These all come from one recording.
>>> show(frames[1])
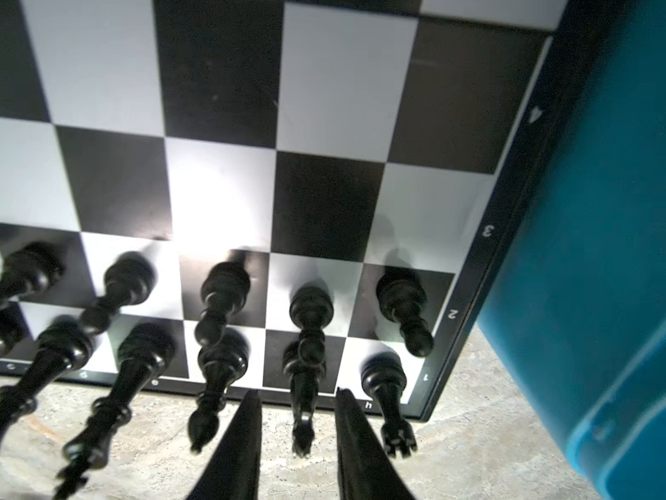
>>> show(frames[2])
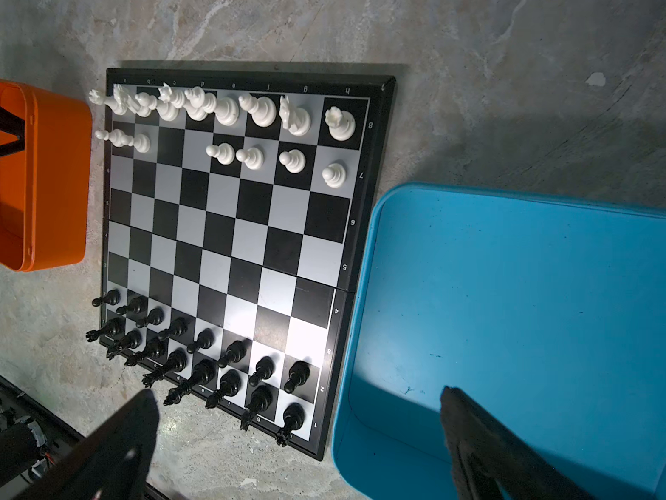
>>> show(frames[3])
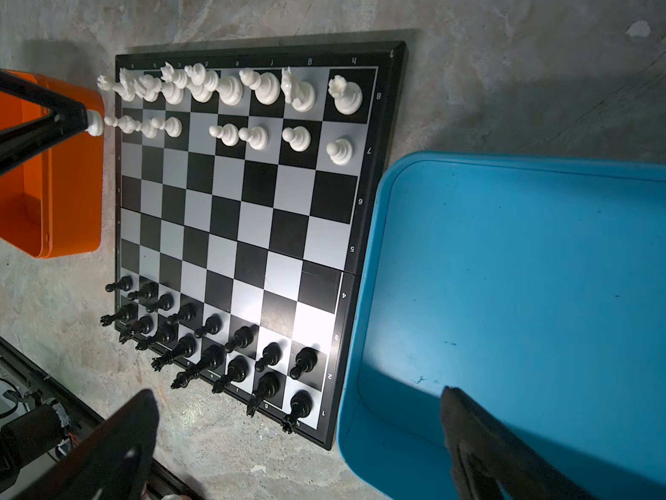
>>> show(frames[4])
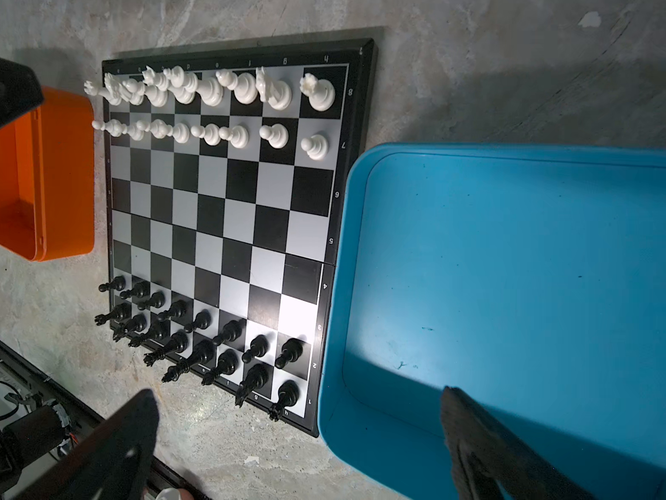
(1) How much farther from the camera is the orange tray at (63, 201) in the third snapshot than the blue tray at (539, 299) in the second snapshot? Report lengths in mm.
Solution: 134 millimetres
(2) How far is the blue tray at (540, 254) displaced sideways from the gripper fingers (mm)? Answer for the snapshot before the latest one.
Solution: 144 millimetres right
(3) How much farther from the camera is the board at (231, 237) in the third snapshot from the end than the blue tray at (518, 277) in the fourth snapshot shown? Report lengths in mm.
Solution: 74 millimetres
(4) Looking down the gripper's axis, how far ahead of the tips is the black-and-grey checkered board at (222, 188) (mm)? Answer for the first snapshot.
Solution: ~23 millimetres
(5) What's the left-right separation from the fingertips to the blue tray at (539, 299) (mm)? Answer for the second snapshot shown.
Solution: 155 millimetres right
